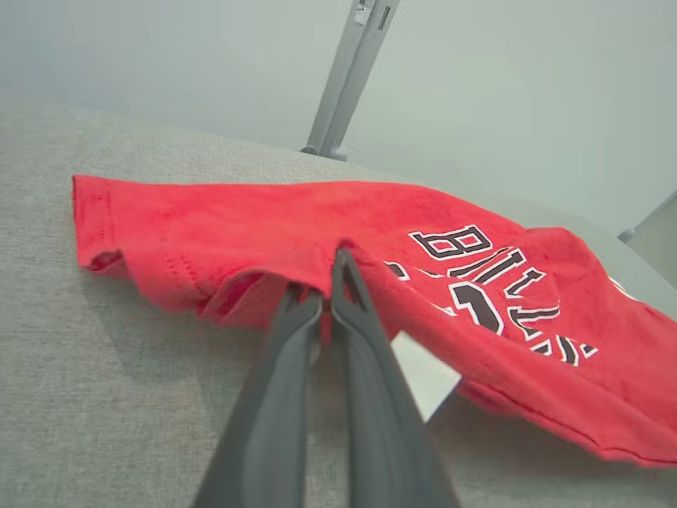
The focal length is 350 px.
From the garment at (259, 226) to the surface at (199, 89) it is forty-five centimetres.
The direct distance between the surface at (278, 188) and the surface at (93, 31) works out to forty-five centimetres.
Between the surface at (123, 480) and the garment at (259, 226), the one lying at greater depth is the garment at (259, 226).
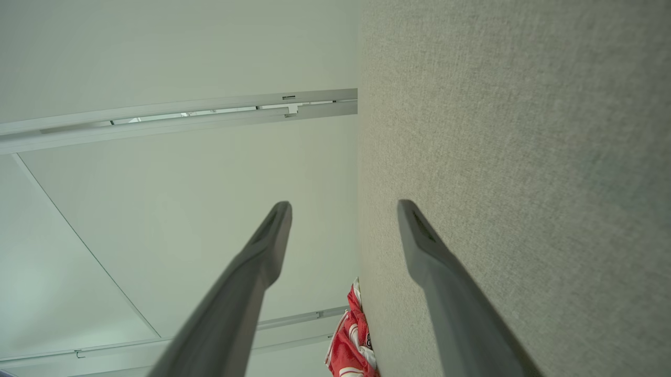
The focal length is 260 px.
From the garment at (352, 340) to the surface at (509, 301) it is fifty-two centimetres.
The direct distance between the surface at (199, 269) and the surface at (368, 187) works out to seventy-nine centimetres.
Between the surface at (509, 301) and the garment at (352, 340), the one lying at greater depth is the garment at (352, 340).
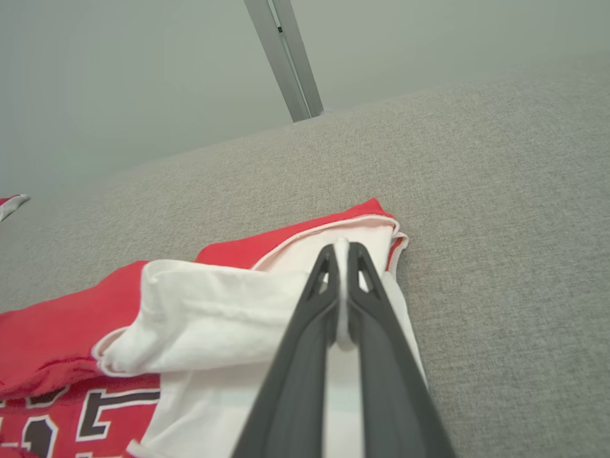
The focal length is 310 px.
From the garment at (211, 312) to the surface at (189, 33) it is fifty-seven centimetres.
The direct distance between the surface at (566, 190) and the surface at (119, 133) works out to seventy-nine centimetres.
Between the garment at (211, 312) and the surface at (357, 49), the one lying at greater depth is the surface at (357, 49).
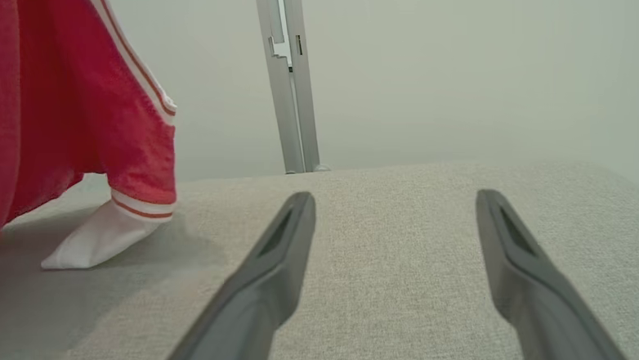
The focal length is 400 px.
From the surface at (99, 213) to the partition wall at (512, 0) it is sixty-six centimetres.
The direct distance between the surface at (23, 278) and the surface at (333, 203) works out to twenty-eight centimetres.
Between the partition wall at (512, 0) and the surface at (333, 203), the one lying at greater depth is the partition wall at (512, 0).
